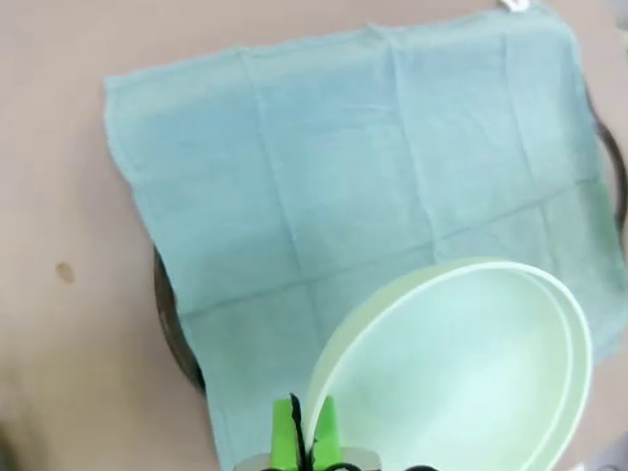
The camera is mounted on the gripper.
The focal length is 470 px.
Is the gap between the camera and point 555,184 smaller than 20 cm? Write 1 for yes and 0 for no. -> 0
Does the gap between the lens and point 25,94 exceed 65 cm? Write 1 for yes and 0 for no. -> 0
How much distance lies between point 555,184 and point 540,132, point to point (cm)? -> 5 cm
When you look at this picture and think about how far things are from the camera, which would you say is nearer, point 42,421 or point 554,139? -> Point 42,421
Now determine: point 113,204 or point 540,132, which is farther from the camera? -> Point 540,132
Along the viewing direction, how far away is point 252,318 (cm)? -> 32 cm
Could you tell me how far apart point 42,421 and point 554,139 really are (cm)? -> 47 cm
